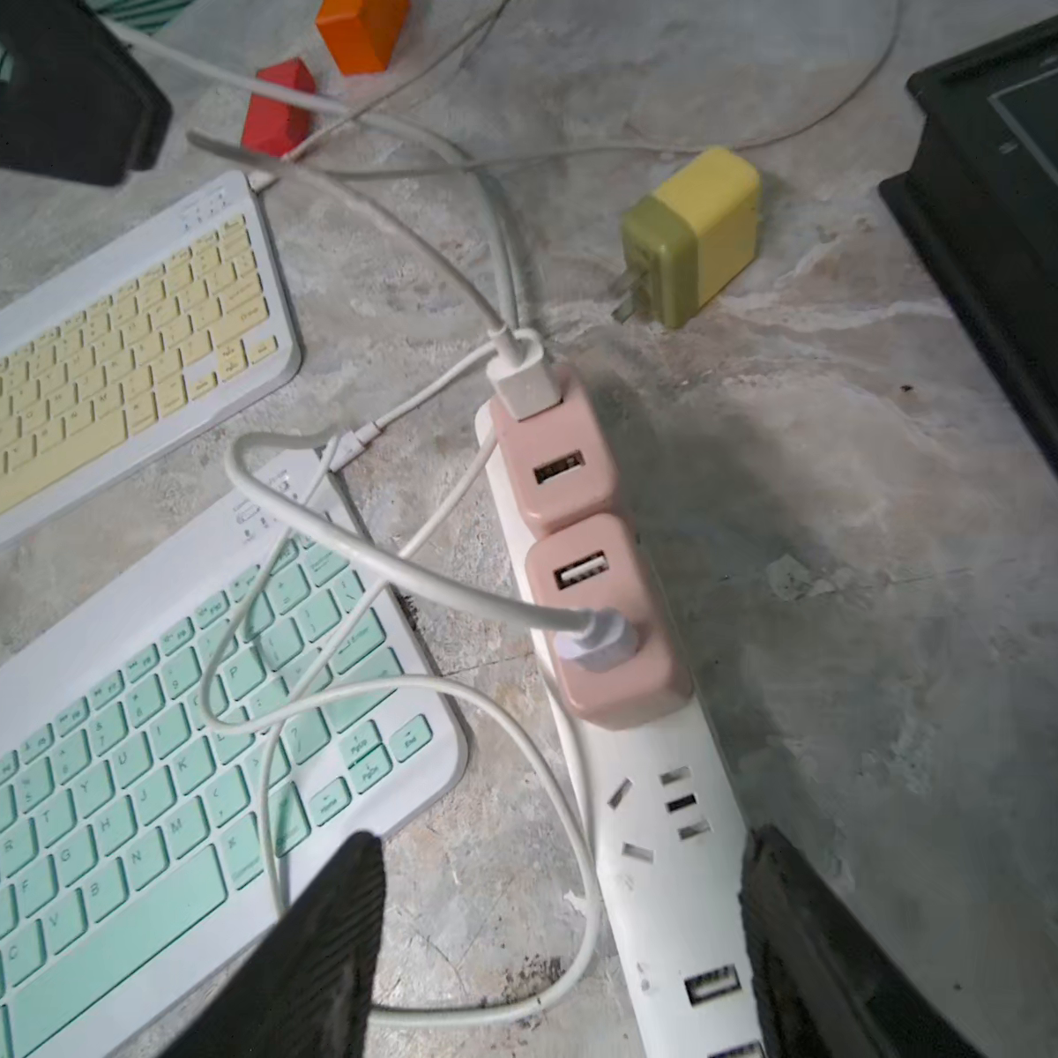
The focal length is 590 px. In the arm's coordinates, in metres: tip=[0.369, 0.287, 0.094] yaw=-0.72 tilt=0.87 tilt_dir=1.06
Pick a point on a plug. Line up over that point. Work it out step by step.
Plug: at (586, 570)
Where the gripper would land: (614, 831)
Offset right in the image ≈ 0.001 m
Offset up in the image ≈ 0.053 m
Image right, in the arm's axes = (cos(yaw), sin(yaw)) = (cos(-0.72), sin(-0.72)) = (0.752, -0.659)
Image up, in the arm's axes = (-sin(yaw), cos(yaw)) = (0.659, 0.752)
Move = offset right · image right + offset up · image up = 0.001 · (0.752, -0.659) + 0.053 · (0.659, 0.752) = (0.036, 0.039) m
New position = tip + move = (0.369, 0.287) + (0.036, 0.039) = (0.405, 0.326) m
Distance to move = √(0.036² + 0.039²) = 0.053 m
Lined up before moving (within 0.02 m)? 0.053 ≥ 0.02, so no
